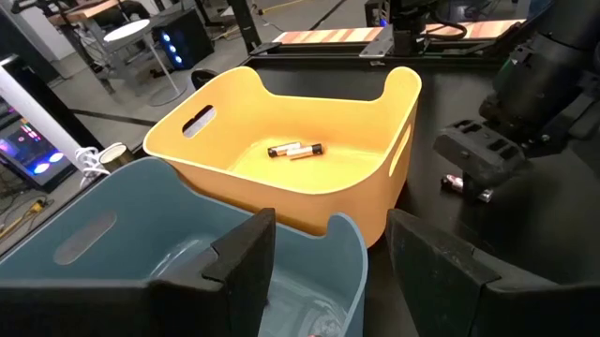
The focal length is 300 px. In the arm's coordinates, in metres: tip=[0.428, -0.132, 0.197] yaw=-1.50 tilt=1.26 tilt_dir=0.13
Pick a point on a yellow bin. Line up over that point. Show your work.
Yellow bin: pixel (232, 153)
Where the gripper would land: (350, 318)
Error right in the image ≈ -0.140 m
Error up in the image ≈ 0.280 m
Image right, in the arm's axes = (cos(yaw), sin(yaw)) = (cos(-1.50), sin(-1.50)) = (0.071, -0.997)
Image up, in the arm's axes = (-sin(yaw), cos(yaw)) = (0.997, 0.071)
Move = error right · image right + error up · image up = -0.140 · (0.071, -0.997) + 0.280 · (0.997, 0.071) = (0.269, 0.159) m
New position = tip + move = (0.428, -0.132) + (0.269, 0.159) = (0.697, 0.027) m
Distance to move = √(0.269² + 0.159²) = 0.312 m
Lined up before the move (within 0.02 m)? 0.312 ≥ 0.02, so no
